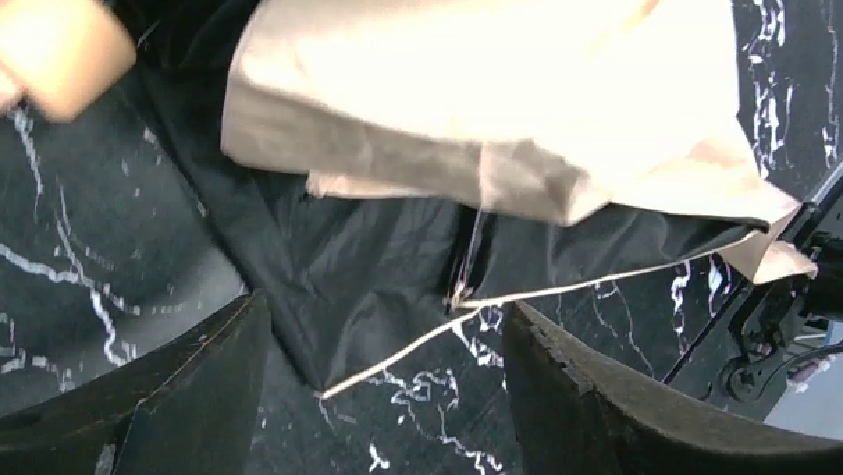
Relative to the gripper, the tan handle @ 54,24 is on the left.
Ignoring sideways offset, the tan handle @ 54,24 is ahead of the fingertips along the gripper's pointing direction by 2.9 cm.
